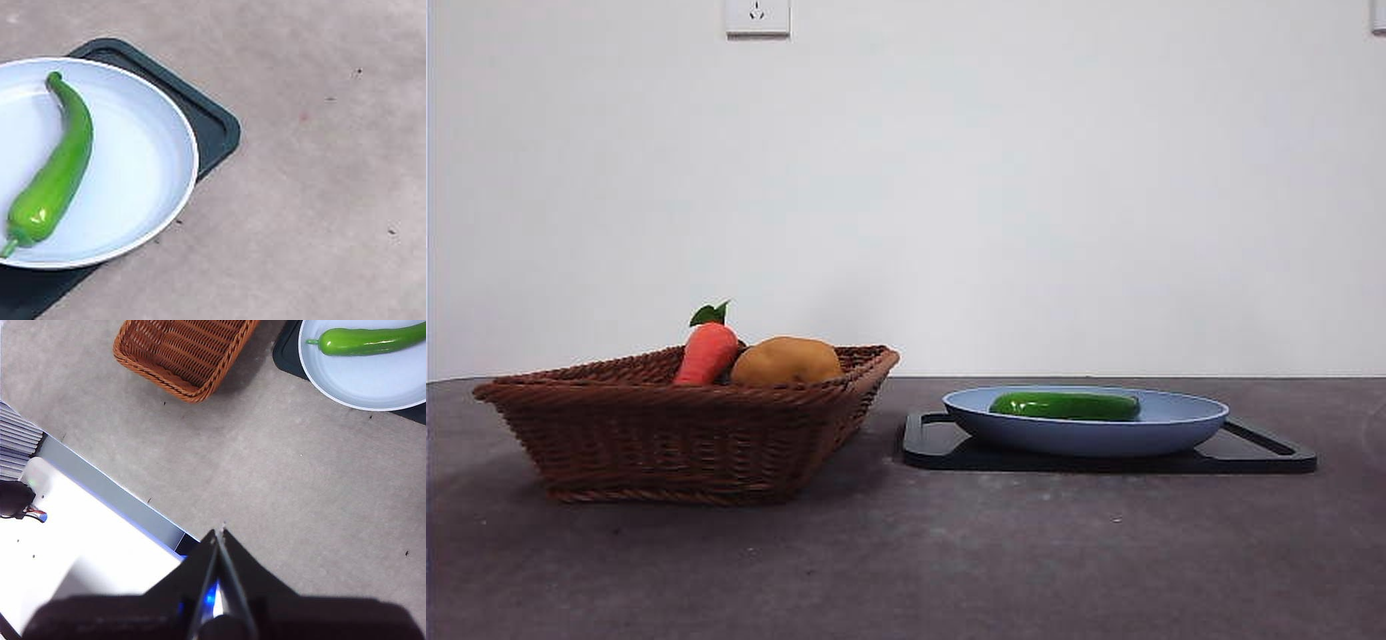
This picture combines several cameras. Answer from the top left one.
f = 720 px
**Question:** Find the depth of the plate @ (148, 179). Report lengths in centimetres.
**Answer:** 56.0 cm

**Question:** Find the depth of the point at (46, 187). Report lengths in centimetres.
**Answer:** 51.4 cm

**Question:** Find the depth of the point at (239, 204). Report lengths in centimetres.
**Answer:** 56.0 cm

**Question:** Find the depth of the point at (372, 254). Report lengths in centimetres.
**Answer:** 54.2 cm

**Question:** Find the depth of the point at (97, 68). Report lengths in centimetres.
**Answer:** 60.6 cm

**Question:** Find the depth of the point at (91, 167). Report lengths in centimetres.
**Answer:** 56.1 cm

